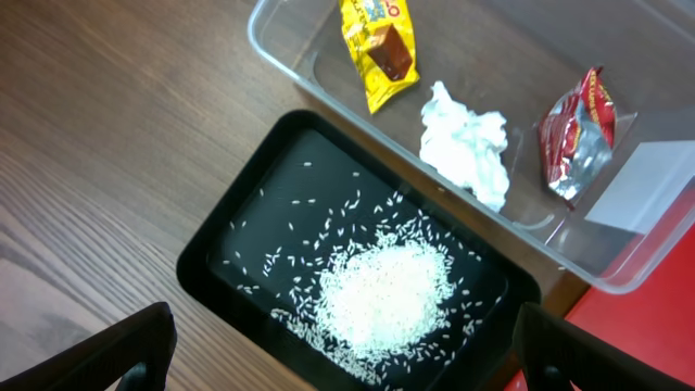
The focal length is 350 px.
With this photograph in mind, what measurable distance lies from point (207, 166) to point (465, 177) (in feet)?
0.770

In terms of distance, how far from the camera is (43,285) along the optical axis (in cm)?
34.1

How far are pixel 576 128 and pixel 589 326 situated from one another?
0.191 metres

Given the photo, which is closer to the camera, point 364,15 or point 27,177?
point 364,15

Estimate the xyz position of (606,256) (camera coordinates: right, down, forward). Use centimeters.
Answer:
(19.6, 4.6, 26.6)

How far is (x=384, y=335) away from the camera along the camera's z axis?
1.100 ft

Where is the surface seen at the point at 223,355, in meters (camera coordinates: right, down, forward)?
(-0.122, 0.155, 0.340)

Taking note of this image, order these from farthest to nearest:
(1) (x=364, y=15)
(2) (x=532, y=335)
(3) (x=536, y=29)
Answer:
(3) (x=536, y=29) → (1) (x=364, y=15) → (2) (x=532, y=335)

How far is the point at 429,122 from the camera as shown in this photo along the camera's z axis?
0.313 m

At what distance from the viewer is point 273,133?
1.042 ft

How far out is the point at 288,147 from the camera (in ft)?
1.083

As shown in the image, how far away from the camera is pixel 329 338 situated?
337 millimetres

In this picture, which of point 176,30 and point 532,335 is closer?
point 532,335

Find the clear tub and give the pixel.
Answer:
[641, 190]

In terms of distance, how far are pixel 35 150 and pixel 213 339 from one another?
0.251 metres

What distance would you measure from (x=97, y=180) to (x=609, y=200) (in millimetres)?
468

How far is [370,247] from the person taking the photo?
1.088 ft

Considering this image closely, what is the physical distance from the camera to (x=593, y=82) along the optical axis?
0.275 m
